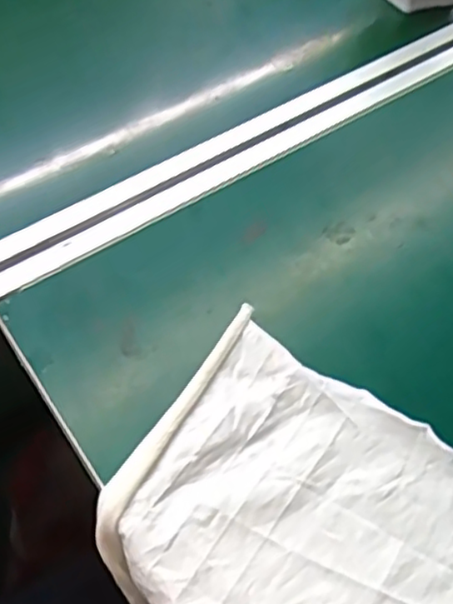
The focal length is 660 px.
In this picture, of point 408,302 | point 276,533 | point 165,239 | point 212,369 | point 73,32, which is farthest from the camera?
point 408,302

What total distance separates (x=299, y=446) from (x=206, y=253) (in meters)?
0.828

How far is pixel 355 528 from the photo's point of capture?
34.5 cm

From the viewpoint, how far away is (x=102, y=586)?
1.727ft

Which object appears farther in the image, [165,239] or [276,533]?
[165,239]

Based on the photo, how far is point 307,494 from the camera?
1.152ft

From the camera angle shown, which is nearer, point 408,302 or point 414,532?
point 414,532

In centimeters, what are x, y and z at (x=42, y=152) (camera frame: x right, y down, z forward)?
(-30.9, -25.2, 108.2)

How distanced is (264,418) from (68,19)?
0.621 meters

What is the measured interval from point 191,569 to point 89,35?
71.6 cm

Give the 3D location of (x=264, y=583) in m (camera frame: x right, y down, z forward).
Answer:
(0.018, 0.136, 0.328)

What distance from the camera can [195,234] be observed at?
1.098 metres

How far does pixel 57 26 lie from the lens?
2.573ft

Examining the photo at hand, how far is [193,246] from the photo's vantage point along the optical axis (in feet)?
3.671

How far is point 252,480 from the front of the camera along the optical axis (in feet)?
1.159

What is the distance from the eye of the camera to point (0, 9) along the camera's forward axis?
2.399 feet

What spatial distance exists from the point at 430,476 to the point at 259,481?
9.4 centimetres

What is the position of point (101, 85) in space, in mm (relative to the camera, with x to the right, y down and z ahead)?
(-186, -321, 949)

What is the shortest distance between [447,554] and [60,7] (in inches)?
27.61

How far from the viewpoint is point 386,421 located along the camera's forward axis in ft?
1.230

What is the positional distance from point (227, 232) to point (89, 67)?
1.245 feet

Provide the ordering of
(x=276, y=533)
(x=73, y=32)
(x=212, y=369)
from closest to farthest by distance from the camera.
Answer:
(x=276, y=533)
(x=212, y=369)
(x=73, y=32)

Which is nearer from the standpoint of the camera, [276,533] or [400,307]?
[276,533]
